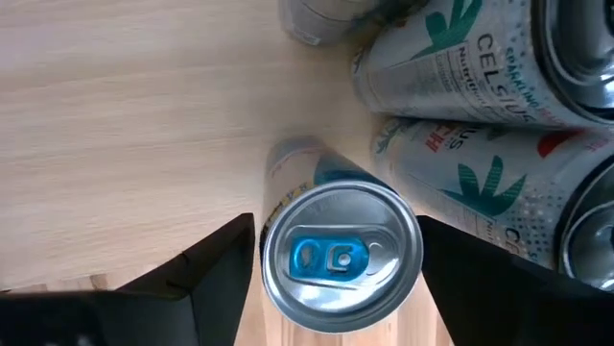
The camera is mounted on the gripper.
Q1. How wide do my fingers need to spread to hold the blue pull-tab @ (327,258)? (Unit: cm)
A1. 1.3 cm

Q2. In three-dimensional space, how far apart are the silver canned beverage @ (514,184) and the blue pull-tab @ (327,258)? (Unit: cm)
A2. 6.3 cm

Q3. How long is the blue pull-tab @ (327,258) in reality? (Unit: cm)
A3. 2.3 cm

